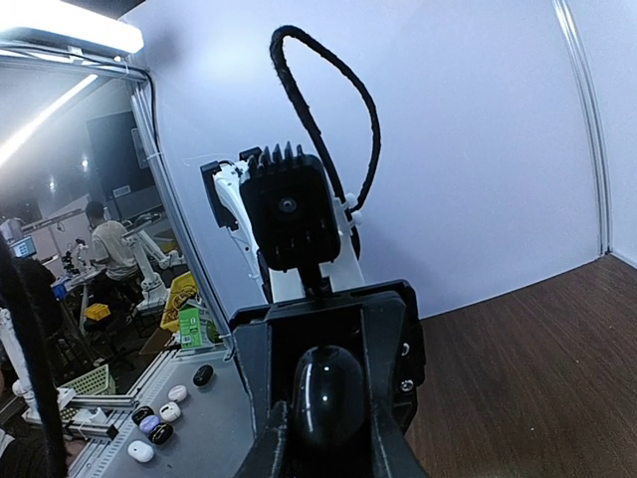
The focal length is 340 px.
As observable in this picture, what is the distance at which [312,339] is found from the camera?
0.16m

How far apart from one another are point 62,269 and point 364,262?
3.68 metres

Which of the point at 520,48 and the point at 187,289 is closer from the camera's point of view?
the point at 520,48

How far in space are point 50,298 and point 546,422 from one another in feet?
10.14

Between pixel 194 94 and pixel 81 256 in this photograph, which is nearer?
pixel 194 94

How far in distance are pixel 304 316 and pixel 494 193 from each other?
658 millimetres

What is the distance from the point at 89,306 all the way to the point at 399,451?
366.4cm

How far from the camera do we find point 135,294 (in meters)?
3.01

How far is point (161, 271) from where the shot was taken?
4.209 feet

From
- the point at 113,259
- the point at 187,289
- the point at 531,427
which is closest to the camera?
the point at 531,427

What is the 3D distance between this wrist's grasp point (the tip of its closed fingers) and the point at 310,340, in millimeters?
67

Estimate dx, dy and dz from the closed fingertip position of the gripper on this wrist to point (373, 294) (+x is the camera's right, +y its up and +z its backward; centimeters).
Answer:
(2.4, 2.5, -8.0)

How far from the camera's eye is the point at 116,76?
0.57 m

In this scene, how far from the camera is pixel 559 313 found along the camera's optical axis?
0.53m

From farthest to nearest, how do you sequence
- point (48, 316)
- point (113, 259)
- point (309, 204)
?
point (113, 259) > point (48, 316) > point (309, 204)

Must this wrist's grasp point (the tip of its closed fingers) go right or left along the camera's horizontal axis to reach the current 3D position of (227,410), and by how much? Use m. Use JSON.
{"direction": "left", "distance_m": 0.192}

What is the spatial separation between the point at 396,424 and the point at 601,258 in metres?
0.85

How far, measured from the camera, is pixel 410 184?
687mm

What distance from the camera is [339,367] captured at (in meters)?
0.08

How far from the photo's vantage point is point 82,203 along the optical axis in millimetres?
2905

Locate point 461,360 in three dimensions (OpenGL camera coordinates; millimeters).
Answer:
(244, -219, -537)

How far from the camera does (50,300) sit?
6.848 ft

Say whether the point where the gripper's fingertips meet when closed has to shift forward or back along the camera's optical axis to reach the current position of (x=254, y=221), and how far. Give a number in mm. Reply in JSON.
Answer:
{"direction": "forward", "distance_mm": 52}

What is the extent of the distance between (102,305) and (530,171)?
326.7 centimetres

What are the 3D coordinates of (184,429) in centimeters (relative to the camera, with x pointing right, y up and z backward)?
(-27.5, -38.2, -55.6)

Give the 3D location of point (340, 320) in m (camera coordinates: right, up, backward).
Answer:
(0.008, -0.039, -0.157)
